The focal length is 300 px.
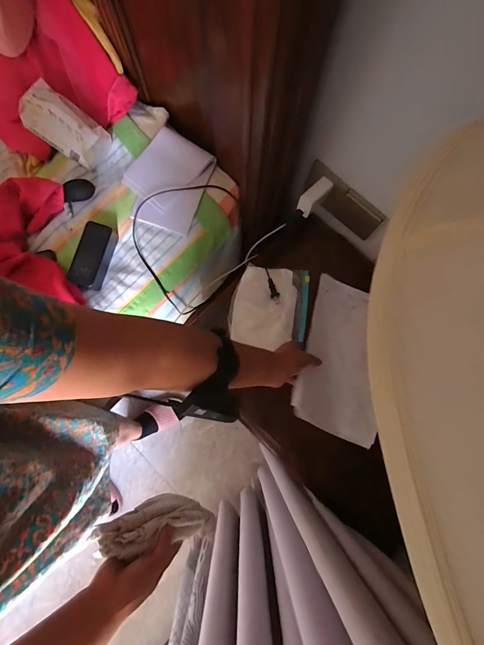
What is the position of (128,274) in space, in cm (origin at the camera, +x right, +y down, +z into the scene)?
(-24.3, -10.3, 64.3)

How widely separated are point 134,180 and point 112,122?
0.540 ft

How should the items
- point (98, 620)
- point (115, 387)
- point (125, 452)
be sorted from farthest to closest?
1. point (125, 452)
2. point (98, 620)
3. point (115, 387)

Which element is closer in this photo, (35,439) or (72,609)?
(72,609)

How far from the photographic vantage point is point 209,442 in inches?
46.07

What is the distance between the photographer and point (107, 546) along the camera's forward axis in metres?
0.402

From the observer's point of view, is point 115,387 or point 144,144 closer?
point 115,387

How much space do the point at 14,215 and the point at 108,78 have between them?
381 mm

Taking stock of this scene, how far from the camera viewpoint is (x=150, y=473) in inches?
43.59

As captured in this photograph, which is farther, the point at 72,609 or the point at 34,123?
the point at 34,123

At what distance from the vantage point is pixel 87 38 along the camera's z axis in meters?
0.637

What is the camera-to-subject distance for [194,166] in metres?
0.656

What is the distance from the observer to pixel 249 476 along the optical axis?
1130 mm

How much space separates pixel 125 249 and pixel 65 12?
48.2 centimetres

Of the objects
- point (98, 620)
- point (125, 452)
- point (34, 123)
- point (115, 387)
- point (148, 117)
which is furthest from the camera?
point (125, 452)

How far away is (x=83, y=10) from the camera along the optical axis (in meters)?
0.590

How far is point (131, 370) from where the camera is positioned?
11.70 inches

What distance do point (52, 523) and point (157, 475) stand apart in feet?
2.335

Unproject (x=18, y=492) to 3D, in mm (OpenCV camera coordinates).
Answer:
(-287, 219, 385)

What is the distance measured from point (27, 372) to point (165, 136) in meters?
0.646

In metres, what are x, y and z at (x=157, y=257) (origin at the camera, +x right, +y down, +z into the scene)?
(-0.183, -0.140, 0.648)

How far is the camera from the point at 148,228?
2.123ft

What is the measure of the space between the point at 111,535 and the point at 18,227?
633 millimetres
